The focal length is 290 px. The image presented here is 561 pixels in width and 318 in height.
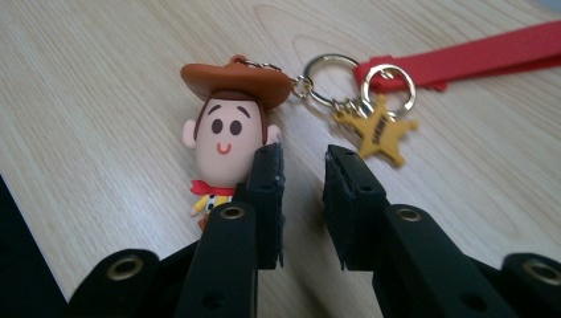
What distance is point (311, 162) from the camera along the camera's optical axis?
0.388ft

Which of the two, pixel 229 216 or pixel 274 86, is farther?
pixel 274 86

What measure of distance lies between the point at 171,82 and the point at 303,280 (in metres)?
0.104

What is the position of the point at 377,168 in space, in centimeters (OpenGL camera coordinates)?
(3.9, -0.4, -11.6)

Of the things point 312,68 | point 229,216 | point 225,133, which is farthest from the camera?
point 312,68

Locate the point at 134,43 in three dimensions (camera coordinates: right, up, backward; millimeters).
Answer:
(-74, 58, -144)

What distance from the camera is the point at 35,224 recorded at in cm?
11.1

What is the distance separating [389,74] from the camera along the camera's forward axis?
12.8cm

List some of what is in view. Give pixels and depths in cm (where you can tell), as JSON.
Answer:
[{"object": "star charm", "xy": [376, 133], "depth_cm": 11.6}, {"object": "ring", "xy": [324, 82]}]

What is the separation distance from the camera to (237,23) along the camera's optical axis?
148 mm

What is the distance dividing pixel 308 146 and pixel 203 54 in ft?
0.231

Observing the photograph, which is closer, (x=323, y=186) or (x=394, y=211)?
(x=394, y=211)

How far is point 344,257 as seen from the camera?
7.6 cm

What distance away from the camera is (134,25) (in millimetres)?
149

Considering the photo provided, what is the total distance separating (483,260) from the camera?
0.103 meters

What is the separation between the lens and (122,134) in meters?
0.125

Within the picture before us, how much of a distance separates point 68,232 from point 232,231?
0.085 m
